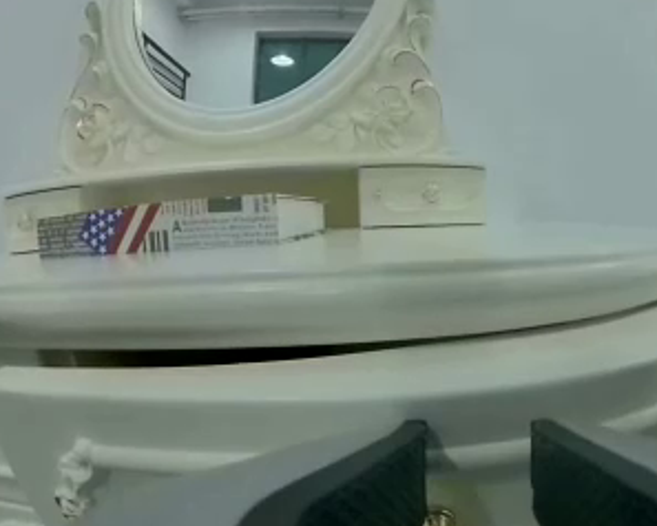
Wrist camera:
Prompt: Please compute the straight-line distance between the surface at (529, 74) and the surface at (558, 109).
Response: It comes to 9.3 cm.

Prompt: Give the pixel coordinates of any drawer.
Response: (324, 396)

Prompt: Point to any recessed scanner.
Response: I can't see the recessed scanner here.

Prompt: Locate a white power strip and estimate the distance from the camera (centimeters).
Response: I don't see the white power strip anywhere in the frame.

Prompt: Is there a white counter in view?
Response: yes

